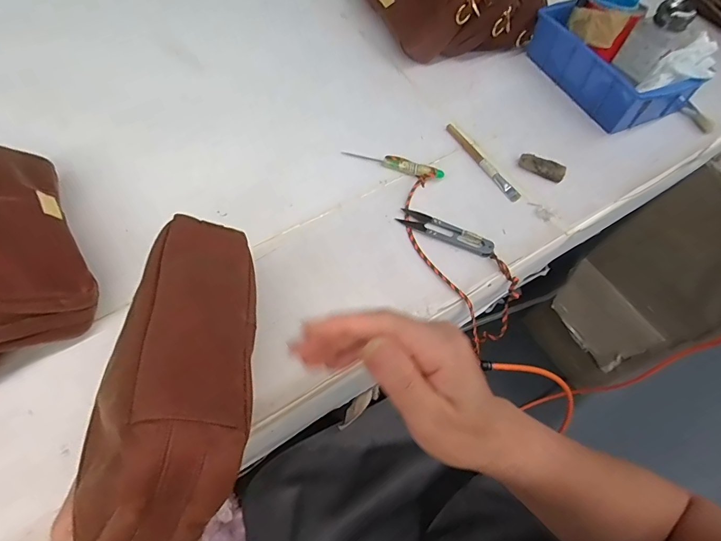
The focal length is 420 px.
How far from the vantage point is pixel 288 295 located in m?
0.406

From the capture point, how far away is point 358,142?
20.01 inches

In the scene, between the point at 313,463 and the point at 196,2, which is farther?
the point at 196,2

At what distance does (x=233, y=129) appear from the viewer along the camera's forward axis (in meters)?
0.497

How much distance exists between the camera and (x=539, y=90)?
1.990 ft

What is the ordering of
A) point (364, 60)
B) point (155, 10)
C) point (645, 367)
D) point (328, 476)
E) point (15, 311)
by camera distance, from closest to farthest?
point (15, 311) → point (328, 476) → point (364, 60) → point (155, 10) → point (645, 367)

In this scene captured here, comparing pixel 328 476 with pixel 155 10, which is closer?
pixel 328 476

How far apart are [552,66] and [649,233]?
39.5 centimetres

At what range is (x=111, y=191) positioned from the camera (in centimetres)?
44.1

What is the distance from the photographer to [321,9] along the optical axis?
658mm

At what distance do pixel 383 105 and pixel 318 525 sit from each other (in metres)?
0.495

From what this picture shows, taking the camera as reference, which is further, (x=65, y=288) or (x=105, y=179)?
(x=105, y=179)

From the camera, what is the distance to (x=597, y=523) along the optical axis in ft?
0.902

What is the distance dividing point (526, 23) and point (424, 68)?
0.156 metres

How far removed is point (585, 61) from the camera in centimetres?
50.7

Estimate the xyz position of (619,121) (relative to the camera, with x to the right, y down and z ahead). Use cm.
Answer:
(32.4, -18.7, 51.0)

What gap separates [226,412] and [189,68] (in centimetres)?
49.9

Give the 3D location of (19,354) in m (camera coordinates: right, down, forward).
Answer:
(-0.285, 0.070, 0.362)

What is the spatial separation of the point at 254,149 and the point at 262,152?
1.0cm

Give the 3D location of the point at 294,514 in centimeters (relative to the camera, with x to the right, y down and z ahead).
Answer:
(-7.1, 26.5, 45.7)

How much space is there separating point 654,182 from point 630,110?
91mm

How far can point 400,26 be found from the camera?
589 mm

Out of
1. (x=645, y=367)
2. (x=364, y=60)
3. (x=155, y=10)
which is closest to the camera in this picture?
(x=364, y=60)
